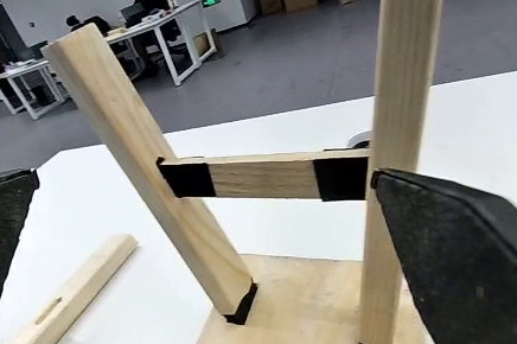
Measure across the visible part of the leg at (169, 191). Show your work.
Physical span ≈ 21.3 cm
Edges: (67, 36), (247, 310)
Span in pixels = √((247 − 67)² + (310 − 36)²) = 328 px
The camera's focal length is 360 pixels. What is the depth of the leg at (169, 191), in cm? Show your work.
Depth = focal length × physical span / span in pixels = 360 × 21.3 / 328 = 23.4 cm
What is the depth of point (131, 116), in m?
0.230
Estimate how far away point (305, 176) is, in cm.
18.3
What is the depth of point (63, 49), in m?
0.209
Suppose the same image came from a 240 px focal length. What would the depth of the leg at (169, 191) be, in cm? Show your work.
Depth = focal length × physical span / span in pixels = 240 × 21.3 / 328 = 15.6 cm
